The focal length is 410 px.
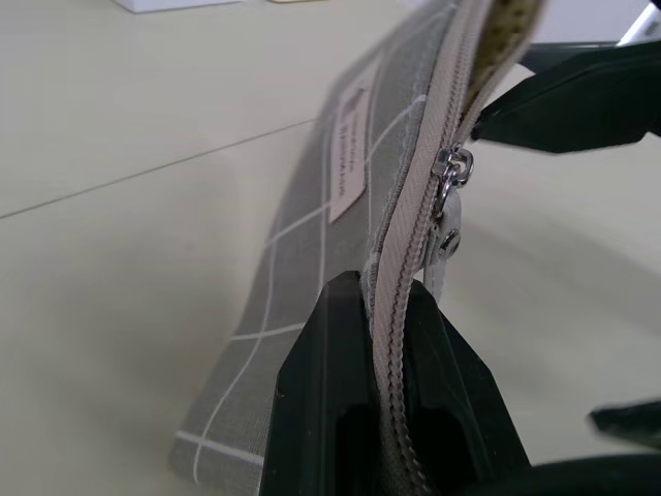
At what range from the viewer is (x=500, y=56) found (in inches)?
3.68

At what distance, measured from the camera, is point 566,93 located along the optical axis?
113mm

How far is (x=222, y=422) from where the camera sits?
12.5 centimetres

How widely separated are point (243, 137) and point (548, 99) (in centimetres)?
22.0

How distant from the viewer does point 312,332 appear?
2.72 inches

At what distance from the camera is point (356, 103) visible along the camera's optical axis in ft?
0.488

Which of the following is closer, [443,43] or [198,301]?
[443,43]

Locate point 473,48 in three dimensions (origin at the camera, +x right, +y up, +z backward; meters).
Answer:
(0.031, 0.045, -0.090)

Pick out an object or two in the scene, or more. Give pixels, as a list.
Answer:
- grid pouch [309,238]

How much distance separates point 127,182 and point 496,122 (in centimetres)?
20.3

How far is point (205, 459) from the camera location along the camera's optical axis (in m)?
0.119

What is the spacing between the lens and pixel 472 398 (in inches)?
2.32

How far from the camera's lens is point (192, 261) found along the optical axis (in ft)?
0.665

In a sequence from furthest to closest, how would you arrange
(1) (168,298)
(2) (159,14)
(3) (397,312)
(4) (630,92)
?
1. (2) (159,14)
2. (1) (168,298)
3. (4) (630,92)
4. (3) (397,312)

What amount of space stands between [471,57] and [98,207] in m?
0.203

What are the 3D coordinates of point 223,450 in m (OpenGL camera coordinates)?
(-0.031, -0.057, -0.115)

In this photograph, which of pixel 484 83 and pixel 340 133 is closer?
pixel 484 83
